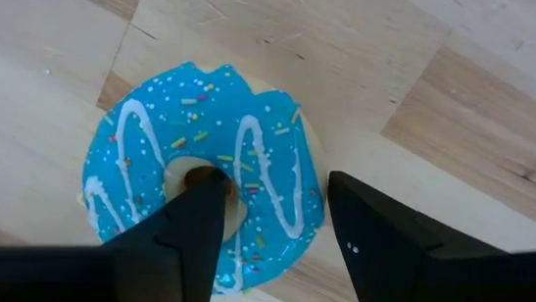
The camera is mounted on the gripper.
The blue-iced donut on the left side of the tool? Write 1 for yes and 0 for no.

1

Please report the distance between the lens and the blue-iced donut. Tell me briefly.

Roughly 9.2 cm from the viewpoint.

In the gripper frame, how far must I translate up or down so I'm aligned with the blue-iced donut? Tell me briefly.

Estimate: 2.7 cm up.

